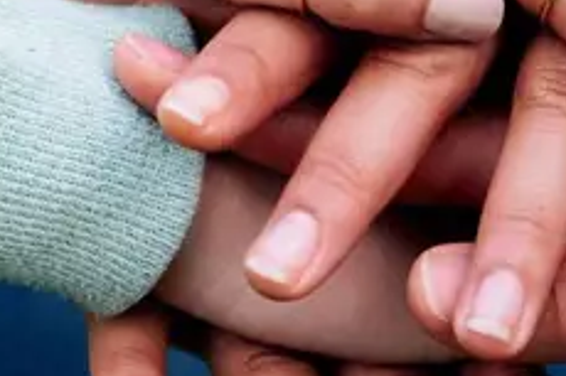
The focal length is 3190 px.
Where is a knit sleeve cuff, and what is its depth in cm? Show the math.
Location: (65, 170)
Edges: (25, 286), (119, 11)
Apparent size = sqrt((119 - 25)**2 + (286 - 11)**2) = 291 px
Physical size ~ 5.7 cm
Distance = focal length * physical size / apparent size = 3190 * 5.7 / 291 = 62.5 cm
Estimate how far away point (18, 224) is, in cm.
61.8
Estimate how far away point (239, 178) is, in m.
0.66
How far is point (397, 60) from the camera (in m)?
0.63
